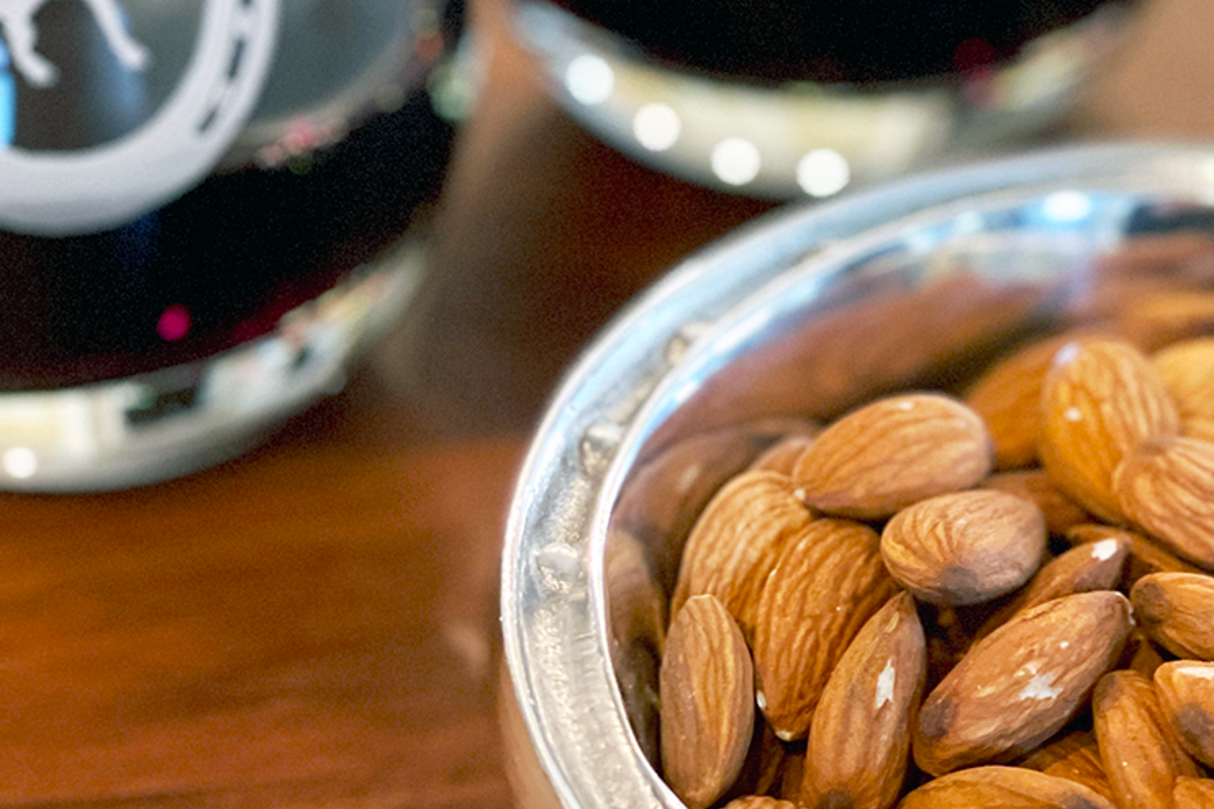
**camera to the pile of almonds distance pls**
34.2 cm.

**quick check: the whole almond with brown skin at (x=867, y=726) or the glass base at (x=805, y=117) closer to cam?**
The whole almond with brown skin.

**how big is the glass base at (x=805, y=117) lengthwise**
6.3 cm.

